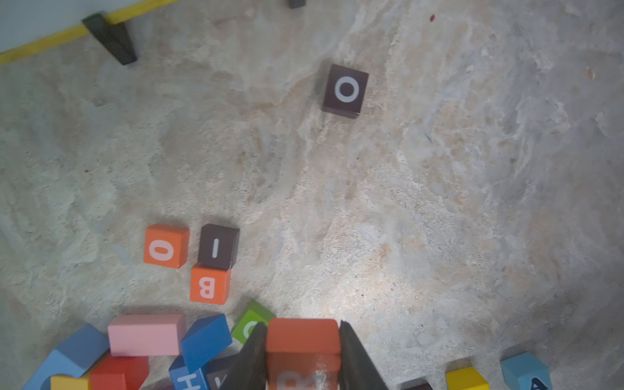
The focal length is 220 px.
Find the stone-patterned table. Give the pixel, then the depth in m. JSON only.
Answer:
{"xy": [439, 202], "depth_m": 0.193}

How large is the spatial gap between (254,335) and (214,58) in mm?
182

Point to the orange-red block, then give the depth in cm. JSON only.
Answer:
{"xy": [302, 338], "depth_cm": 8.1}

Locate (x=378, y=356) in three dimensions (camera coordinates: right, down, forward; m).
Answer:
(0.074, 0.138, 0.212)

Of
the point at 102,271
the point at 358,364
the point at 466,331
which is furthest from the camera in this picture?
the point at 466,331

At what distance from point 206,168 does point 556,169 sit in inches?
11.96

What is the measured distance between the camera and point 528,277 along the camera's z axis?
0.674 ft

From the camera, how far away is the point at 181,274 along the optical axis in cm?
19.4

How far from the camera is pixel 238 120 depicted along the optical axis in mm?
176

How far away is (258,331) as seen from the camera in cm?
8.6

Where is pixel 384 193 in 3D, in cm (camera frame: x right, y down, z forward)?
(7.1, -0.9, 19.0)

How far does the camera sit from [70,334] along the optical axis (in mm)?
198

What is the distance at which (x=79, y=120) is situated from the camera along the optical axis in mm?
170

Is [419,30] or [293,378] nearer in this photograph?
[293,378]

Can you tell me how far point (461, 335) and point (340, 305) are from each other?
0.125 m

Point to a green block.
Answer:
(251, 321)

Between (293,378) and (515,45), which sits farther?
(515,45)

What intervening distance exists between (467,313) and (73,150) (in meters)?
0.371

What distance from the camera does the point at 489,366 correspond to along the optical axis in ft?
0.716

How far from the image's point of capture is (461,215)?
7.67 inches
